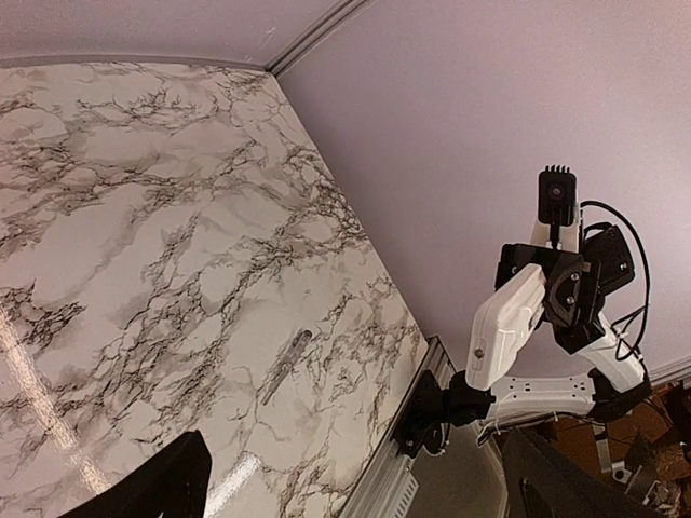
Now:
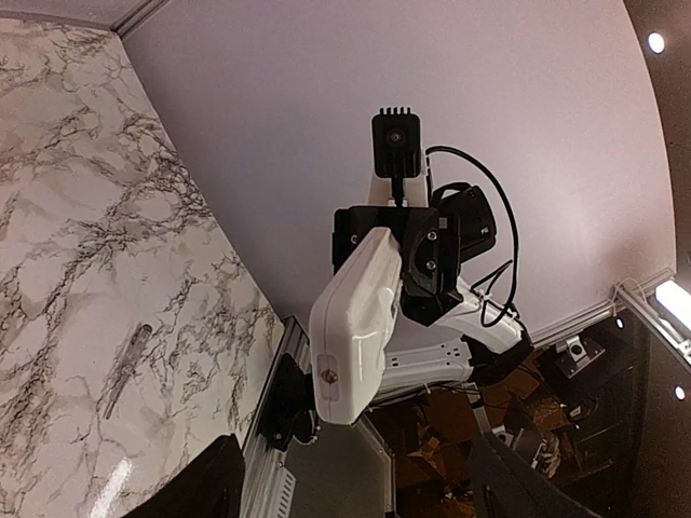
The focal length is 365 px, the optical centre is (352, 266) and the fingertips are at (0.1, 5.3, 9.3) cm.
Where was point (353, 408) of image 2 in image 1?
[489, 378]
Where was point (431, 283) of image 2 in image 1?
[568, 315]
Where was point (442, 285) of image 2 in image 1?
[577, 318]
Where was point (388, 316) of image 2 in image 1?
[524, 326]
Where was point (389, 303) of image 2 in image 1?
[527, 318]
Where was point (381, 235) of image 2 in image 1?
[533, 270]
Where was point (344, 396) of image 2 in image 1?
[486, 368]
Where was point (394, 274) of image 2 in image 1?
[536, 300]
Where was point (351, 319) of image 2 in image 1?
[499, 319]
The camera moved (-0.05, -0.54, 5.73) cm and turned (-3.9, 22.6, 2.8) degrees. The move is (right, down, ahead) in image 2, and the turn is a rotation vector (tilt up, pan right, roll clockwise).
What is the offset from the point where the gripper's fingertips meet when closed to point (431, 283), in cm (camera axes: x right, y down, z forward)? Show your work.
In image 1: (568, 315)
Lens distortion: too large to triangulate
Depth by eye ≈ 26.0 cm
Right of the camera = (x − centre x) × depth ÷ focal length = (431 − 352) × 26.0 ÷ 365 = 5.6 cm
Down from the camera = (y − centre y) × depth ÷ focal length = (283 − 266) × 26.0 ÷ 365 = 1.2 cm
Offset = (right, down, depth) − fingertips = (5.6, 1.2, 26.0) − (0.1, 5.3, 9.3) = (5.5, -4.1, 16.7) cm
Is that point where the fingertips would close? no
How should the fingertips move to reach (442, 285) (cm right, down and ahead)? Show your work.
In image 1: (577, 318)
Lens distortion: too large to triangulate
Depth by eye ≈ 28.5 cm
Right of the camera ≈ 7.2 cm
Down from the camera ≈ 1.5 cm
Offset = (right, down, depth) − fingertips = (7.2, 1.5, 28.5) − (0.1, 5.3, 9.3) = (7.1, -3.8, 19.2) cm
Is that point where the fingertips would close? no
